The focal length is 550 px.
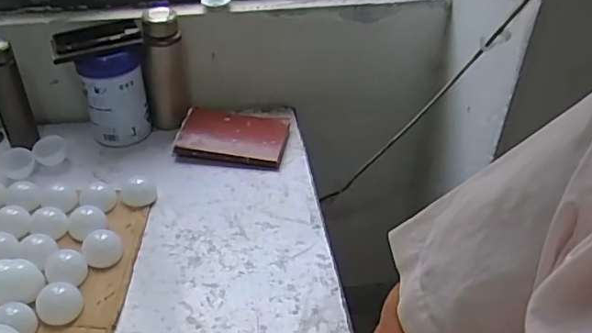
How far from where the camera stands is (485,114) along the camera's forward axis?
104.2 cm

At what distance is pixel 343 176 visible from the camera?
4.410ft

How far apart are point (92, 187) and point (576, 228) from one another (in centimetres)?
82.6

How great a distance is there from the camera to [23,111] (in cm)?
102.0

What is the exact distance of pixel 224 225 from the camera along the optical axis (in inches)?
36.86

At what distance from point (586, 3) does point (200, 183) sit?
2.238 feet

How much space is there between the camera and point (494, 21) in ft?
3.095

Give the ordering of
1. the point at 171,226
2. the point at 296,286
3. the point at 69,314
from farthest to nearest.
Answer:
the point at 171,226 > the point at 296,286 > the point at 69,314

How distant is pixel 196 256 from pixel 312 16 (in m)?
0.572

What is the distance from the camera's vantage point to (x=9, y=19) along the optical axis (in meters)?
1.065

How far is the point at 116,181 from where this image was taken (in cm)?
97.6

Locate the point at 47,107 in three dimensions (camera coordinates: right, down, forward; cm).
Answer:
(-53.6, -12.8, 113.5)

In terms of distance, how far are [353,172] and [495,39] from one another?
1.561ft

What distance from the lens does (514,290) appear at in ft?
1.118

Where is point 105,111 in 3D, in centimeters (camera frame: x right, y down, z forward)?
(-37.8, -10.9, 105.5)

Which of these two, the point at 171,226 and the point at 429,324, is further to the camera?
the point at 171,226

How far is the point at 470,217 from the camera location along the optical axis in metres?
0.377

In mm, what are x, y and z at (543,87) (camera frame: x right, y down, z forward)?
(410, -130, 998)

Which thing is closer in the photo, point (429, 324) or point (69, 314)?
point (429, 324)

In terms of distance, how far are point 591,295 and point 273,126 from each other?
0.911m

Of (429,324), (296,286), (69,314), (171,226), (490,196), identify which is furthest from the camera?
(171,226)

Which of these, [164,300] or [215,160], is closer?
[164,300]

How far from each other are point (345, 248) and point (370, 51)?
556 millimetres
